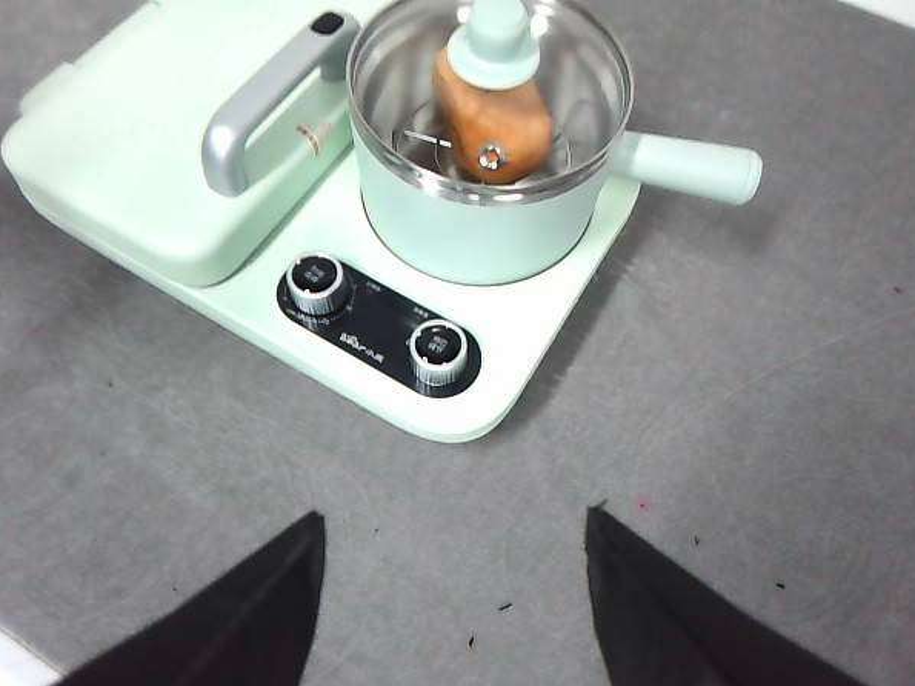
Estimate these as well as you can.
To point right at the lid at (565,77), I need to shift 6.7 cm right and 8.3 cm up.
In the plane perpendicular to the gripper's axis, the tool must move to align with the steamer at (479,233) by 1.4 cm right and 0.4 cm up.
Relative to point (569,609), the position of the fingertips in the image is higher.
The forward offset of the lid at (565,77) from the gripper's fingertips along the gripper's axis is 34.8 cm.
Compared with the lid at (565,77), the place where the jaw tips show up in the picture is lower.
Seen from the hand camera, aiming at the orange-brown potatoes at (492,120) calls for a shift up.
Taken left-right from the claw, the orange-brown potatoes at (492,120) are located 2.1 cm right.
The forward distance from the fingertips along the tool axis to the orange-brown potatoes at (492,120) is 30.0 cm.
